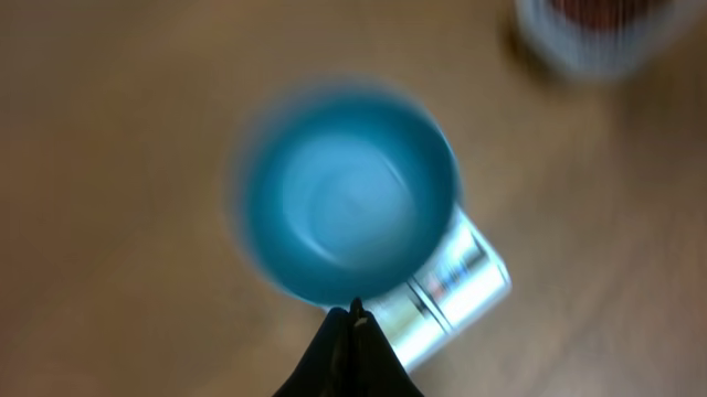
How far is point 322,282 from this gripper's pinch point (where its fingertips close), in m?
0.205

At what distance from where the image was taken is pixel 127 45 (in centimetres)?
43.9

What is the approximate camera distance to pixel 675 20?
1.079 ft

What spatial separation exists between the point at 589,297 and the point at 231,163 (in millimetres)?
391

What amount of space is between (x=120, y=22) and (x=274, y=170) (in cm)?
33.4

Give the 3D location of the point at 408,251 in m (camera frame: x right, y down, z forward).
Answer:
(0.048, 0.047, 0.321)

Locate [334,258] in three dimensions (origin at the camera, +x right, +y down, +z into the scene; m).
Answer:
(-0.018, 0.054, 0.326)

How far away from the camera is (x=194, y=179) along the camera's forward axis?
39.9 cm

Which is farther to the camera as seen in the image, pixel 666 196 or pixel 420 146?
pixel 666 196

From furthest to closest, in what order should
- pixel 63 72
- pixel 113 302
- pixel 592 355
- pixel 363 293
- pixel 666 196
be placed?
pixel 63 72 > pixel 113 302 > pixel 666 196 > pixel 592 355 > pixel 363 293

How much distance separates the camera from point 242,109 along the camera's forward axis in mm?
411

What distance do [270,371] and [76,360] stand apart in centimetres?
20.7

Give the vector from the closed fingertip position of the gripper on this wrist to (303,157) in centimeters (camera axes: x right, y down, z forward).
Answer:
(-4.5, -7.1, 22.5)

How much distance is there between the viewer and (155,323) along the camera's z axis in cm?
37.1

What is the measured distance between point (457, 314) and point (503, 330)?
5.1 cm

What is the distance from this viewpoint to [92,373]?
1.202ft

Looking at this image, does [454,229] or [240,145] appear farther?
[240,145]

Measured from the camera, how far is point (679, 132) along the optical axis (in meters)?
0.365

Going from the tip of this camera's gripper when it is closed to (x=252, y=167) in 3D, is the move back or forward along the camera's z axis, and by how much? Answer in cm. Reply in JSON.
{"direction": "forward", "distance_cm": 19.7}

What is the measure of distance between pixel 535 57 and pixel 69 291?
57.0 centimetres

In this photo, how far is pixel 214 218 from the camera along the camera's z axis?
0.388 metres

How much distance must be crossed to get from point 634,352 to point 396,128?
304mm

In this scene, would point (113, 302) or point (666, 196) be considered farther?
point (113, 302)

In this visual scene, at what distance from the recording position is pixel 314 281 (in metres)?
0.292

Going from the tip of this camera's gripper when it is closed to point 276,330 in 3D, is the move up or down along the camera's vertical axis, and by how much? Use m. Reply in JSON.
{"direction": "down", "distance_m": 0.098}

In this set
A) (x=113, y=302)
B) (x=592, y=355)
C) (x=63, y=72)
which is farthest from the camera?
(x=63, y=72)

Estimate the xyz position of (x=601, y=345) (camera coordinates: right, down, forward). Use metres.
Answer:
(0.232, 0.138, 0.333)
